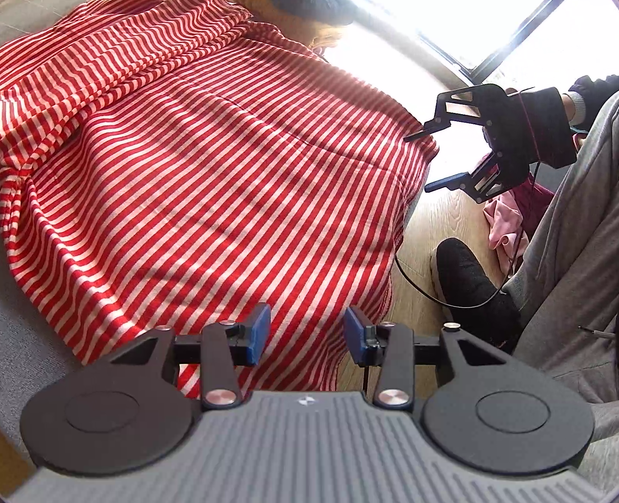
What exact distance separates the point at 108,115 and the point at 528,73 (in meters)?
1.455

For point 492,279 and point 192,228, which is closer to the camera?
point 192,228

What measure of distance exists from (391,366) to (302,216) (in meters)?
0.172

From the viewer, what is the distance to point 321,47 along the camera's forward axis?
1.591ft

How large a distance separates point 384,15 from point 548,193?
95.5 cm

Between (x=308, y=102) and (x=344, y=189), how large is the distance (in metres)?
0.122

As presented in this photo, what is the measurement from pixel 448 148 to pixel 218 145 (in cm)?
66.3

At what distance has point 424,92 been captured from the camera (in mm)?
788

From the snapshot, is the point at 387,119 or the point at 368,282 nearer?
the point at 368,282

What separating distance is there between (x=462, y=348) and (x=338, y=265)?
141 mm

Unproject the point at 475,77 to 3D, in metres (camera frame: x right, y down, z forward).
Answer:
(0.751, -0.778, 0.984)

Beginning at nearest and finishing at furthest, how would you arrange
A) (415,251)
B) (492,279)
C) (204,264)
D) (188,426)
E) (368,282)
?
1. (188,426)
2. (204,264)
3. (368,282)
4. (415,251)
5. (492,279)

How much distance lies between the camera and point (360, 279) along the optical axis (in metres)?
0.216

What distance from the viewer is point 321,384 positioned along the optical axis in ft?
0.612

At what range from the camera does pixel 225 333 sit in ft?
0.325

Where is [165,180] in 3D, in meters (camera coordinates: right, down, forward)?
(-0.109, -0.053, 0.198)

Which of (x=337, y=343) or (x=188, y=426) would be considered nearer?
(x=188, y=426)

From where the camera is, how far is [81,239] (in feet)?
0.505

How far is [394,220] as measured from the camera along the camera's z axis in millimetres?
257

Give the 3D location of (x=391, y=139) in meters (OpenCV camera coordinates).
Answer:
(0.098, -0.133, 0.321)

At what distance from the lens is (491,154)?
281mm

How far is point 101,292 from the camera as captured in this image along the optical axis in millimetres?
145

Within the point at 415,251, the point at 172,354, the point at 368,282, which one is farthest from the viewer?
the point at 415,251
